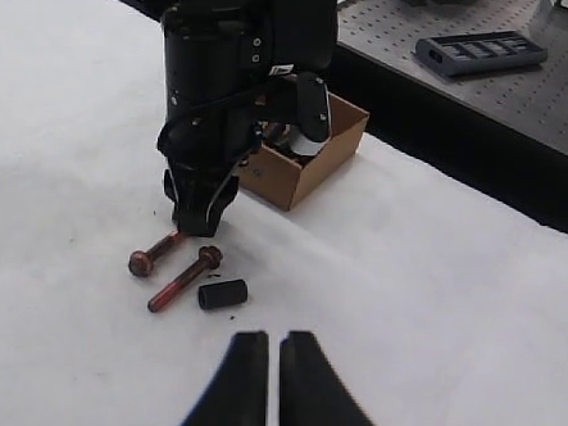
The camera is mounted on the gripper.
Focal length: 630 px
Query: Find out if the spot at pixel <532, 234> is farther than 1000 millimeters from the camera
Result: No
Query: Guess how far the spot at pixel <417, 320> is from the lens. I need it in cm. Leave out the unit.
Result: 51.7
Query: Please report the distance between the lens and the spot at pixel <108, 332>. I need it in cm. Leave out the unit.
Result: 43.8
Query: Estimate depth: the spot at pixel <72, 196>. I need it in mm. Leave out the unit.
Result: 533
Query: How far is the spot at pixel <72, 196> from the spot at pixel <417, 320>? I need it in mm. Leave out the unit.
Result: 308
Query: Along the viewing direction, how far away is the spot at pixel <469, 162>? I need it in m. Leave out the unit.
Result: 0.742
